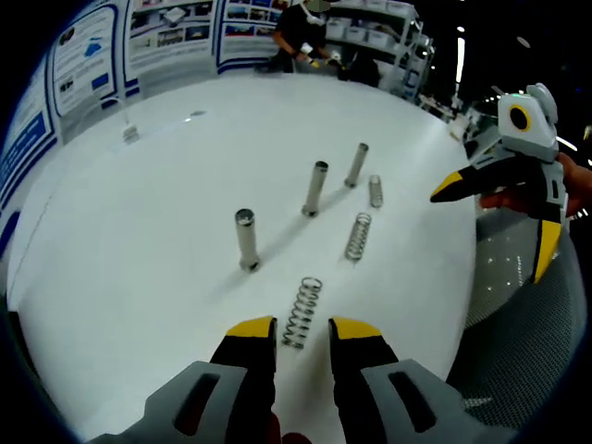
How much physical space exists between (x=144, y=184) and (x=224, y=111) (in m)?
0.28

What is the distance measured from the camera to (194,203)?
186 millimetres

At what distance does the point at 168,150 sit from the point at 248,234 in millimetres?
259

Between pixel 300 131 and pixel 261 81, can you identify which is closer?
pixel 300 131

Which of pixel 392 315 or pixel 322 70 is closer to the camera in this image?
pixel 392 315

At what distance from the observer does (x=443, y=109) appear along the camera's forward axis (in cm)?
350.5

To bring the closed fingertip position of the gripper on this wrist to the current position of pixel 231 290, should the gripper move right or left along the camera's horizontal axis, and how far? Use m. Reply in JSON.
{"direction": "left", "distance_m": 0.054}

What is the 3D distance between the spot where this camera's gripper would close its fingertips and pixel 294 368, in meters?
0.04

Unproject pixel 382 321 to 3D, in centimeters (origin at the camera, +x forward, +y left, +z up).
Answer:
(13.4, -6.7, -7.6)

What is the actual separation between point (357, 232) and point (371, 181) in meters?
0.09

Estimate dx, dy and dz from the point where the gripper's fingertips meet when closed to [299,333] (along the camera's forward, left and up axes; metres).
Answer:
(0.007, 0.004, -0.016)

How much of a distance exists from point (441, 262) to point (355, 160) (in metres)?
0.16

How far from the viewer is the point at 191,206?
0.18m

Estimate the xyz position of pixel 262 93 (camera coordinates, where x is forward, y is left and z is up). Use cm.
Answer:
(51.6, 11.8, 42.2)

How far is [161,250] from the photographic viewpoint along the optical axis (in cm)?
14.5

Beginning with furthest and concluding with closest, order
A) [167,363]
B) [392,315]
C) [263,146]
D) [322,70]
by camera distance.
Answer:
[322,70] → [263,146] → [392,315] → [167,363]

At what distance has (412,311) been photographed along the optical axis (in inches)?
5.54

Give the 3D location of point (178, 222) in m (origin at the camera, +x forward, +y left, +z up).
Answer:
(0.167, 0.119, 0.004)

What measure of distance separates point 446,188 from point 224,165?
0.27m

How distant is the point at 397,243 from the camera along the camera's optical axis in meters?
0.19

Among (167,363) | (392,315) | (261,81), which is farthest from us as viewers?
(261,81)

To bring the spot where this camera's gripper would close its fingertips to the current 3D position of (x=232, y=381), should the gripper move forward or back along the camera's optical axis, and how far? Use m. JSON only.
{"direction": "back", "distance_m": 0.068}

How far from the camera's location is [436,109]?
3.58m

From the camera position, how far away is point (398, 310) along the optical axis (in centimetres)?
14.1

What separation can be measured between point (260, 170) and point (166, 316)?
0.19m

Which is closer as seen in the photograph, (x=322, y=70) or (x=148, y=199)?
(x=148, y=199)

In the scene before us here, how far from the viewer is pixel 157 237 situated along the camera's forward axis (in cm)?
15.2
